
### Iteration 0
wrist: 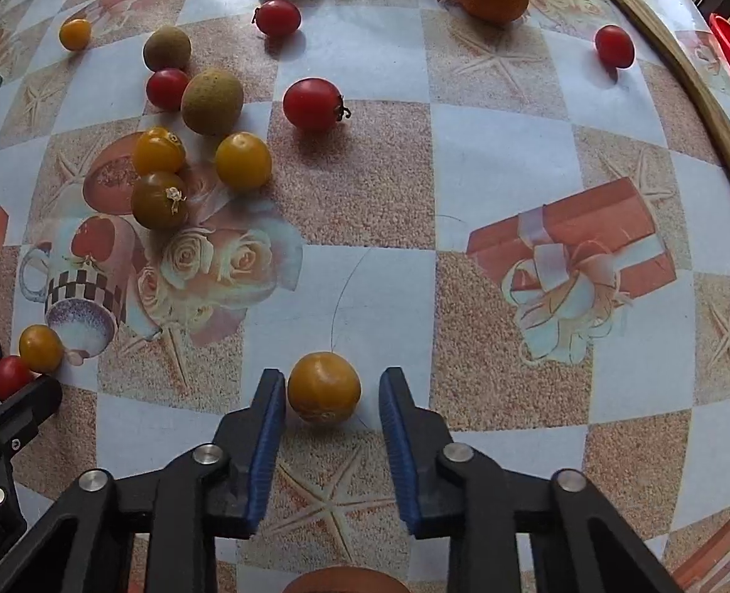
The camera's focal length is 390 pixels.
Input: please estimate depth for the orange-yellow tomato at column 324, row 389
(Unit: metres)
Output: It's roughly 0.111 meters from the lens.
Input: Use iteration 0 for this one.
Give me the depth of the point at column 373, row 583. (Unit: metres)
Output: Roughly 0.118 meters from the viewpoint.
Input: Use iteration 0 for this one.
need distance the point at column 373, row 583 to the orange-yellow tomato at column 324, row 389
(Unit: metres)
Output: Looks like 0.085 meters.

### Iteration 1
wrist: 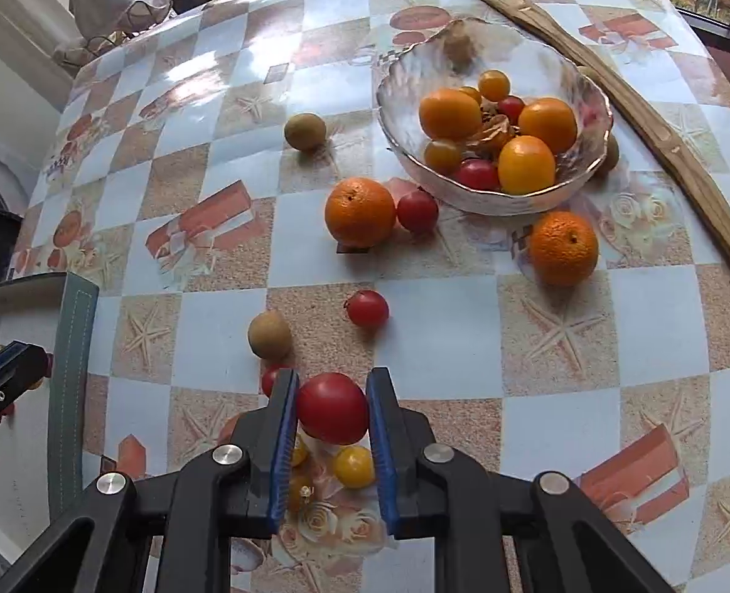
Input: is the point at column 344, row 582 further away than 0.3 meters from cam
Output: no
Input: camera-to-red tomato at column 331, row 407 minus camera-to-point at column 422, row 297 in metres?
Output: Depth difference is -0.097 meters.

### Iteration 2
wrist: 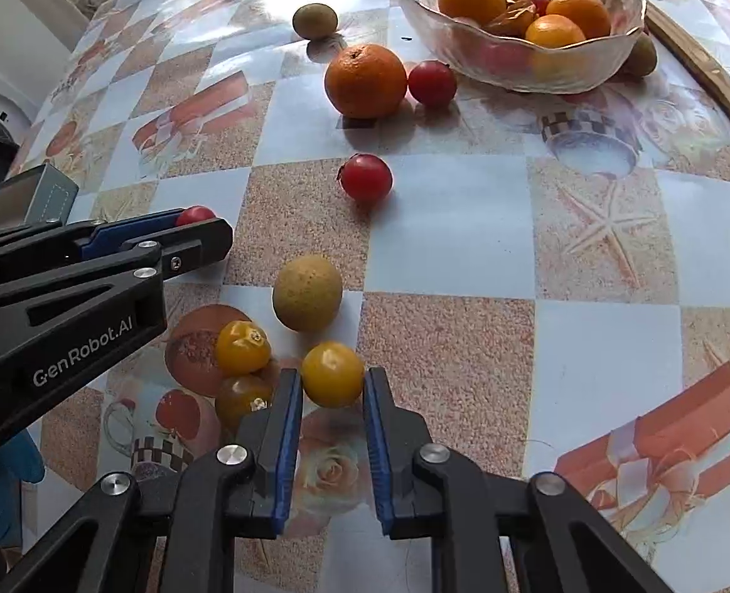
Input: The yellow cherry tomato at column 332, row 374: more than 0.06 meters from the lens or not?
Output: yes

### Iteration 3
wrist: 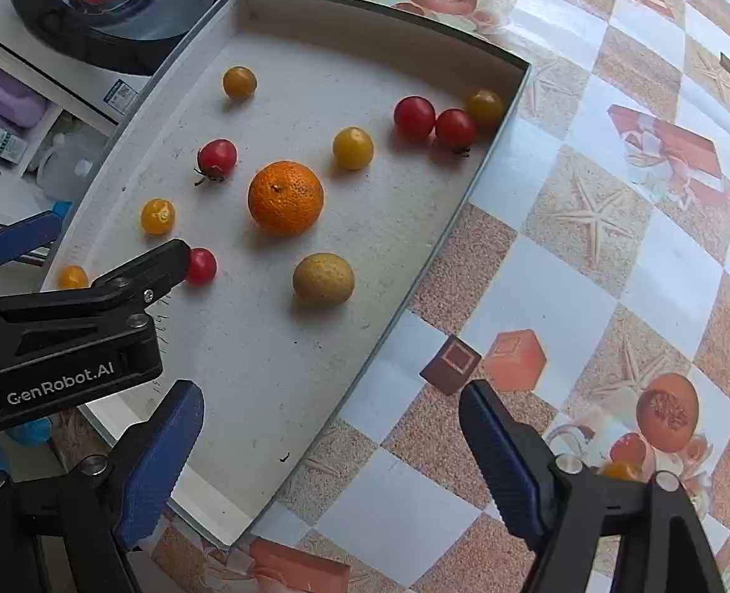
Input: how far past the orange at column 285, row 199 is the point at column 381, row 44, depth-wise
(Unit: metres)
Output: By about 0.031 meters.
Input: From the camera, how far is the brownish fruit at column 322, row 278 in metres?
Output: Depth: 0.171 meters.
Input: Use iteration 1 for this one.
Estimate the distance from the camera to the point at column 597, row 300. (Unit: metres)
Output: About 0.180 meters from the camera.
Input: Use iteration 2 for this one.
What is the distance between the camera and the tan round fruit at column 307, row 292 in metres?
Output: Roughly 0.131 meters from the viewpoint.
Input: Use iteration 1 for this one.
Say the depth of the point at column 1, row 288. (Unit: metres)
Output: Close to 0.272 meters.
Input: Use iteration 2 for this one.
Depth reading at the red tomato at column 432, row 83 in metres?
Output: About 0.152 meters.
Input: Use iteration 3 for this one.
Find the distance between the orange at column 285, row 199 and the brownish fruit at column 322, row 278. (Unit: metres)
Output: I'd say 0.040 meters.
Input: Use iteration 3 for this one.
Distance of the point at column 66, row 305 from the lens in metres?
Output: The depth is 0.091 meters.
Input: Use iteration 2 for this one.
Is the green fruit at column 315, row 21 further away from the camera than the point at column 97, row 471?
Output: yes
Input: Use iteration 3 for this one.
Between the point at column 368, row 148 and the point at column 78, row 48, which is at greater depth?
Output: The point at column 78, row 48 sits farther back.
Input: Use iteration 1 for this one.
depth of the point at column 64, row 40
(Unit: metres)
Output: Around 0.575 meters.
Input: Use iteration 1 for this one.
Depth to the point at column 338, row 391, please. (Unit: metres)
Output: Roughly 0.109 meters from the viewpoint.
